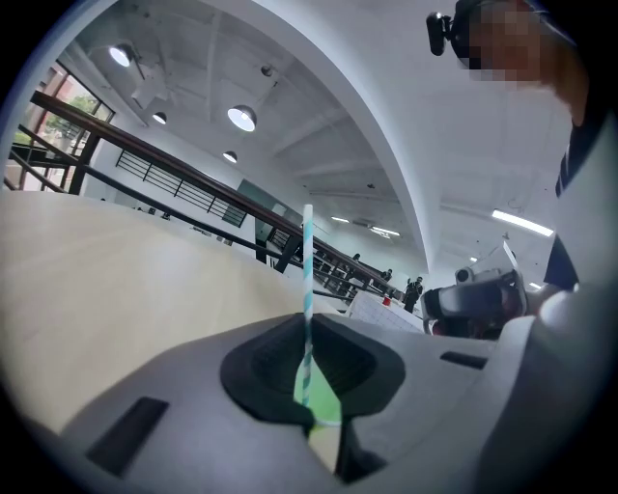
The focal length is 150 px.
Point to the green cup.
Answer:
(323, 406)

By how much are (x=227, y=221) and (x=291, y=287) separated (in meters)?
6.562

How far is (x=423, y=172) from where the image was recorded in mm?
2023

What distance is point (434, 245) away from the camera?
13.196ft

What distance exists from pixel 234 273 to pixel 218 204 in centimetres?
658.2

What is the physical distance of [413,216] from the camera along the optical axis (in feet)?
7.018

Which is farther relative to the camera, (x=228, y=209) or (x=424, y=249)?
(x=228, y=209)

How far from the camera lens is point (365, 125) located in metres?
1.113

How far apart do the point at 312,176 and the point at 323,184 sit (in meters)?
0.666

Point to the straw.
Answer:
(307, 270)

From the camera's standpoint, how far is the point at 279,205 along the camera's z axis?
22.340ft

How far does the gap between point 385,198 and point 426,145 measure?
277.0cm

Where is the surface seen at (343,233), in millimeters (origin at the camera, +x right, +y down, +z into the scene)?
(1778, -650, 7378)

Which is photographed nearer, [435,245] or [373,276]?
[373,276]

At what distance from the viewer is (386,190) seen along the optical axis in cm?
425.5

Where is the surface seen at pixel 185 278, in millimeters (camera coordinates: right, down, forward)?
(-253, 68, 245)

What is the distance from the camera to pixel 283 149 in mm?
4909

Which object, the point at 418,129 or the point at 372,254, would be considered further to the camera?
the point at 372,254

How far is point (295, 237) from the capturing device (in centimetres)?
98.9
